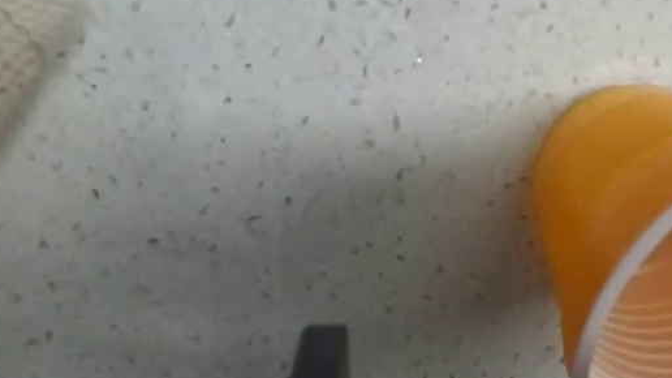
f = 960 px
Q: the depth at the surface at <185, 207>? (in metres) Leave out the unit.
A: 0.282
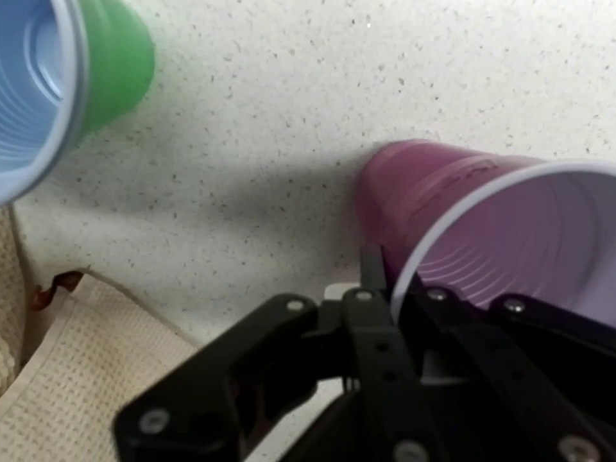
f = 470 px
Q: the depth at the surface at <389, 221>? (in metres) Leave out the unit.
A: 0.161
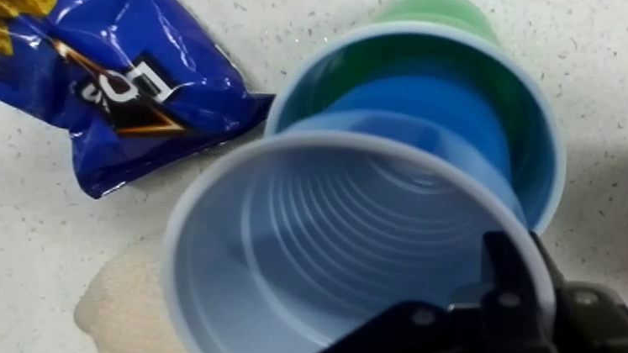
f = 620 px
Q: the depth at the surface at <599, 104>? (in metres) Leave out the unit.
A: 0.275
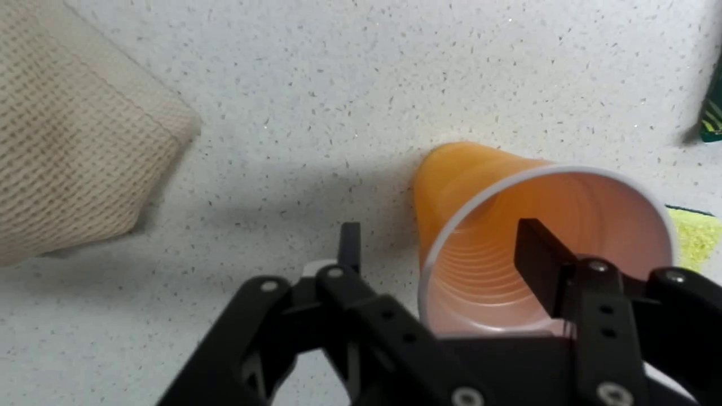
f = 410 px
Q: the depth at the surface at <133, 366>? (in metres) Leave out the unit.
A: 0.295
